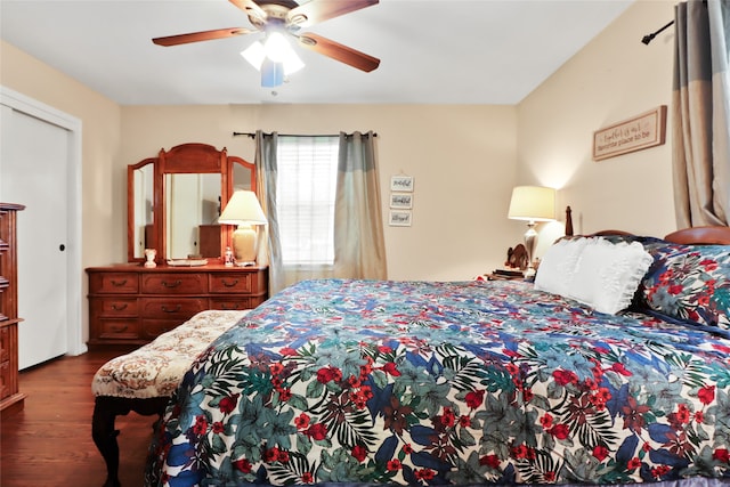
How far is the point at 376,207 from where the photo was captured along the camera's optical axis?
4.02 m

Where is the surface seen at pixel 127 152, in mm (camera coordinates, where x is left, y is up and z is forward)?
(2447, 939, 4109)

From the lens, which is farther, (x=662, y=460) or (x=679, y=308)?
(x=679, y=308)

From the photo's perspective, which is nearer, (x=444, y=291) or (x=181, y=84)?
(x=444, y=291)

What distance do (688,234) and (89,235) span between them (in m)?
4.41

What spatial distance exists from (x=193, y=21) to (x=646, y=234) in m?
3.00

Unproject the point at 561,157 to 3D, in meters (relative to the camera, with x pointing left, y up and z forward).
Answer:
(-1.57, 0.68, 3.19)

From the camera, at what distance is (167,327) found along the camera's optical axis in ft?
11.8

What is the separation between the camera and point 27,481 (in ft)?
5.45

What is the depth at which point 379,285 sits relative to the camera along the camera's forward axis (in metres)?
2.38

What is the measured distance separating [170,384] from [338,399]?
2.76 ft

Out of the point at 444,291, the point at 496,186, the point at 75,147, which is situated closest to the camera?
the point at 444,291

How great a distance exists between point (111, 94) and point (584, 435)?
4478mm

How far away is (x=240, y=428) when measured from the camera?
3.27 feet

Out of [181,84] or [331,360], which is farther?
[181,84]

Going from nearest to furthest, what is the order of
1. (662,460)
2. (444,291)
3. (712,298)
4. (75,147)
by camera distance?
(662,460), (712,298), (444,291), (75,147)

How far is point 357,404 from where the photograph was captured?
1008mm

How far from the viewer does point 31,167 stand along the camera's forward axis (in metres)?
3.09

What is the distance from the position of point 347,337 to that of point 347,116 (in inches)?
131

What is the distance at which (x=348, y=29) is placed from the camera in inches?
103

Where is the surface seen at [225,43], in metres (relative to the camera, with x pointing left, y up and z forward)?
(0.99, 1.42, 2.84)

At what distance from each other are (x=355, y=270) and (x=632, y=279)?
8.97 feet

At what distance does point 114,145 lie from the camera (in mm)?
4020
